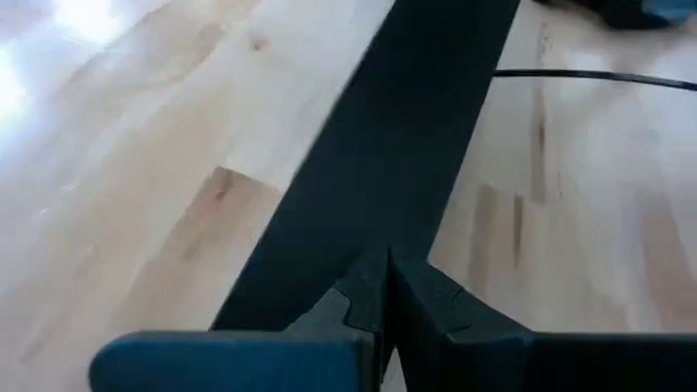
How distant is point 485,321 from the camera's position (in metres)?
0.061

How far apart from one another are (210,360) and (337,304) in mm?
34

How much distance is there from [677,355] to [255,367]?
1.65 inches

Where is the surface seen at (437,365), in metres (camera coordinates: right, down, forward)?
(0.015, 0.030, 0.063)

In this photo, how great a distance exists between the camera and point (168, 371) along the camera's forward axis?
3.5cm

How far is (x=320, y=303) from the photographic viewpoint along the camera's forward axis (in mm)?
68

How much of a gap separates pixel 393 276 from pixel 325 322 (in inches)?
1.26

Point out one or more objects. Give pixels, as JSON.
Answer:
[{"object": "strip", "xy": [380, 163]}]

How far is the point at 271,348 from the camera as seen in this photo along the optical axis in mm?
34

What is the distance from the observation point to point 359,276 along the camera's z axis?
3.18 inches

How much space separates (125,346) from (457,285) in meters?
0.061

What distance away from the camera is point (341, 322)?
0.060 meters

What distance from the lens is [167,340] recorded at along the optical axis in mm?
34

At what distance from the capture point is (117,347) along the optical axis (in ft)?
0.114

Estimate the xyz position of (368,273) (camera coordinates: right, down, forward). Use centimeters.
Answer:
(0.4, 1.7, 8.2)
